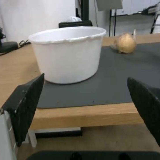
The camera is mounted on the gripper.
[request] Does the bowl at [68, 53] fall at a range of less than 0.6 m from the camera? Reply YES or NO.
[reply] YES
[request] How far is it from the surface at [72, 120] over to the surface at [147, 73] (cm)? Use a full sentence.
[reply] The 3D distance between the surface at [72, 120] and the surface at [147, 73] comes to 24.6 cm.
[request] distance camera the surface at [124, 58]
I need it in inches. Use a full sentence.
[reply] The surface at [124, 58] is at a depth of 16.5 in.
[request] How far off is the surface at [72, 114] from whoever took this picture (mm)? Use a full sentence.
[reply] Seen from the camera, the surface at [72, 114] lies at a depth of 212 mm.
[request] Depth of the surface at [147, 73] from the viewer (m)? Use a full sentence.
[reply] In camera coordinates, the surface at [147, 73] has a depth of 0.316 m.
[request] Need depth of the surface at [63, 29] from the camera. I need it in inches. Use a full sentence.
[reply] Measured from the camera, the surface at [63, 29] is 16.8 in away.
